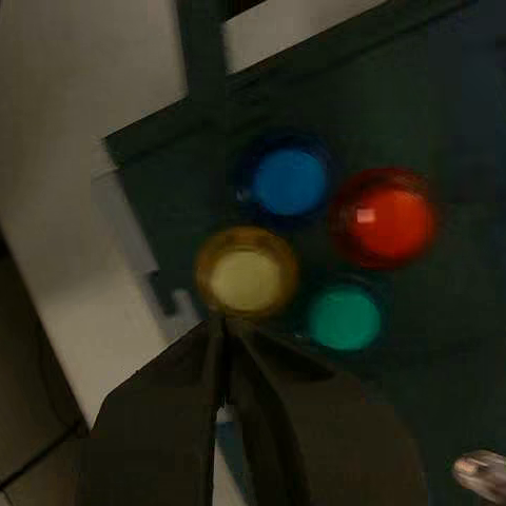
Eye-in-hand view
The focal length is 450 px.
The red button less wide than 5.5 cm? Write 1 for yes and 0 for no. 1
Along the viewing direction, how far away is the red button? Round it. Somewhere near 13 cm.
